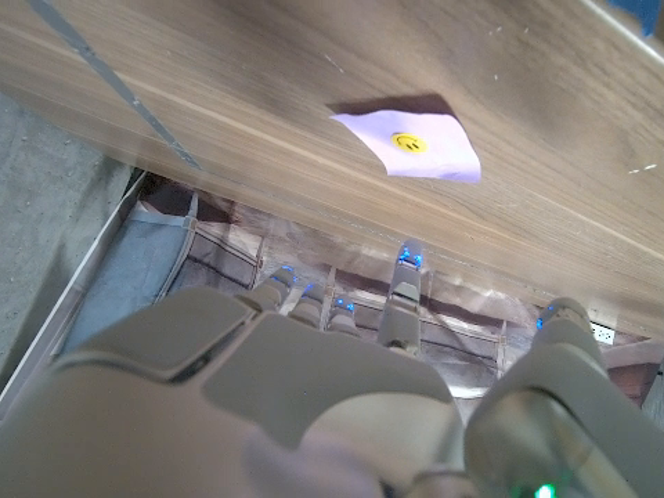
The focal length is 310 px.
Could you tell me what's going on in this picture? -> A grey robotic hand with small blue lights on its fingers reaches toward a wood-grain surface holding a pale purple piece of paper with a yellow smiley face, with a fabric compartment organizer below.
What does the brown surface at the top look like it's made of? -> It looks like wood or a wood-grain laminate.
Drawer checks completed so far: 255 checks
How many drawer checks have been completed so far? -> So far, 255 checks have been completed.
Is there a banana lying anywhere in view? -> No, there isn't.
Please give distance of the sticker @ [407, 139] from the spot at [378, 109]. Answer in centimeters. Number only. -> 2.4
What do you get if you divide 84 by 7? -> It's 12.
